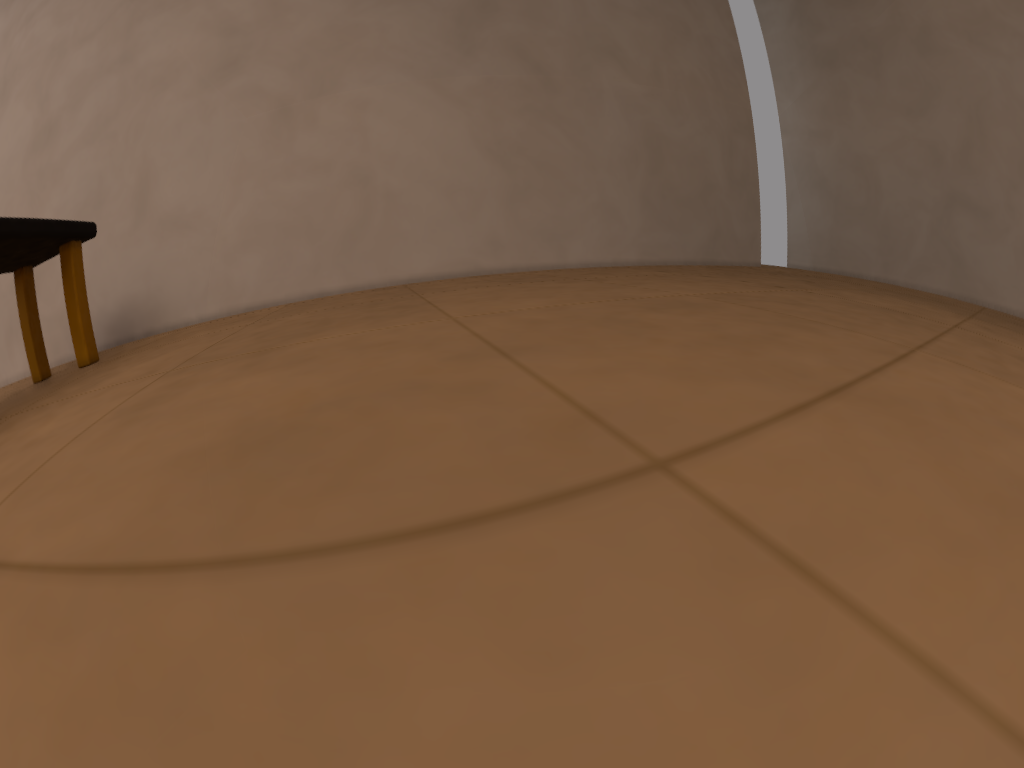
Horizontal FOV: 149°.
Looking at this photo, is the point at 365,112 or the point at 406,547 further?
the point at 365,112

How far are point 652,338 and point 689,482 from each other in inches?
11.16

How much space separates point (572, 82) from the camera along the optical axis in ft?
5.142

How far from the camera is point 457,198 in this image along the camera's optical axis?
159.2 centimetres

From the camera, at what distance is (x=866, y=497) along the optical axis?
123mm

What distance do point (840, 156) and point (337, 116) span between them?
319.1 centimetres

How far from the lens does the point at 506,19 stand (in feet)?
4.439

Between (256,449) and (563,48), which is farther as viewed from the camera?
(563,48)

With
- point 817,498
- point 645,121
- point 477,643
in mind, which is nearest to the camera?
point 477,643

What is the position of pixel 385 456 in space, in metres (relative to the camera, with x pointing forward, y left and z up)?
(0.205, 0.069, -0.040)

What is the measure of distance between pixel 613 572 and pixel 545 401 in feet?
0.514

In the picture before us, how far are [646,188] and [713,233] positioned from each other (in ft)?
1.939

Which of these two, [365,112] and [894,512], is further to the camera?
[365,112]

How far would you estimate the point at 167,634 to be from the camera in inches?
3.11

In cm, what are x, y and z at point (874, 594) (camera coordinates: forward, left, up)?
(7.8, -12.2, -7.1)

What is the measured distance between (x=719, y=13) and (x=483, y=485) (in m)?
3.439

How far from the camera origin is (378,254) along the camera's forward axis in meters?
1.554

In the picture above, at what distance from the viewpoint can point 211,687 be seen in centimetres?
6.6

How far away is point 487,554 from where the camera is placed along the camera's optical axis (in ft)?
0.432

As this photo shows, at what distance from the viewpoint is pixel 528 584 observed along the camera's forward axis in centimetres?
11.7

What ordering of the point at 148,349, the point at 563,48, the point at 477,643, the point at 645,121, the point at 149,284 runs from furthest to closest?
1. the point at 645,121
2. the point at 563,48
3. the point at 149,284
4. the point at 148,349
5. the point at 477,643

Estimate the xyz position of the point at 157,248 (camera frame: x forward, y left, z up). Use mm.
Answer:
(1164, 1568, 599)

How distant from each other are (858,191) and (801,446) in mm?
3095
